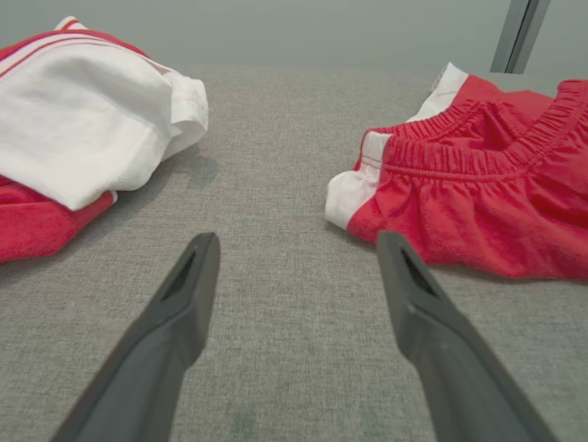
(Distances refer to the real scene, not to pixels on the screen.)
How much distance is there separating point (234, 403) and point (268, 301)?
4.5 cm

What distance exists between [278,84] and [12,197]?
24.2cm

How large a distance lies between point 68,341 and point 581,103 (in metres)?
0.283

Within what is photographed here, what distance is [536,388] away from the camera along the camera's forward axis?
157 mm

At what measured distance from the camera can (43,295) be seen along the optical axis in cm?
19.1

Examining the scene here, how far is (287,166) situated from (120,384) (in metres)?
0.201

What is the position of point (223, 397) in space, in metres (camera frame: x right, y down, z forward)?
(-0.027, 0.067, 0.159)

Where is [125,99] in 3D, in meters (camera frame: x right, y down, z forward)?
(-0.094, -0.067, 0.220)

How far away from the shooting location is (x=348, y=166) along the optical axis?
255mm

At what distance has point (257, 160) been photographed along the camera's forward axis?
0.264 meters

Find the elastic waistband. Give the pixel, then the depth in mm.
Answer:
(462, 169), 192 mm

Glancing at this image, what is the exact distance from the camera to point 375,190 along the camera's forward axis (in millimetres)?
202

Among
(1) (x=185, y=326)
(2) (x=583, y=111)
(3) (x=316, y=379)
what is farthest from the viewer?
(2) (x=583, y=111)

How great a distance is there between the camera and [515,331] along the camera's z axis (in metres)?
0.172

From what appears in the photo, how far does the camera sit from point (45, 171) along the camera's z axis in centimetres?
19.9

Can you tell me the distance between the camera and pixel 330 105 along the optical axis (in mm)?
327

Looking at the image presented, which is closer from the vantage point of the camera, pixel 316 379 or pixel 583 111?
pixel 316 379

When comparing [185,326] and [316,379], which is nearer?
[185,326]
